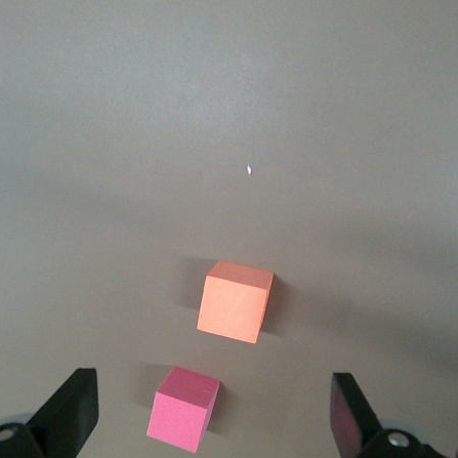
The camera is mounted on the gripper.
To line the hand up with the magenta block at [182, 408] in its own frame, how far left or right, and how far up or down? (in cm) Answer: In the gripper frame, pointing the fingers straight at the magenta block at [182, 408] calls for a shift of 5.3 cm left and 14.3 cm down.
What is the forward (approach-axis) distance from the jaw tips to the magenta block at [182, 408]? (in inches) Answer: In the gripper's forward direction, the gap from the tips to the magenta block at [182, 408] measures 10.2 in.
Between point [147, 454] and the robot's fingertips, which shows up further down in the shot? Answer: In the shot, point [147, 454] appears further down.
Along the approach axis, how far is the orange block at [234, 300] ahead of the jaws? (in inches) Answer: Depth-wise, along the approach, the orange block at [234, 300] lies in front of the fingers by 9.0 in.
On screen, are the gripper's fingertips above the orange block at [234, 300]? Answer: No.
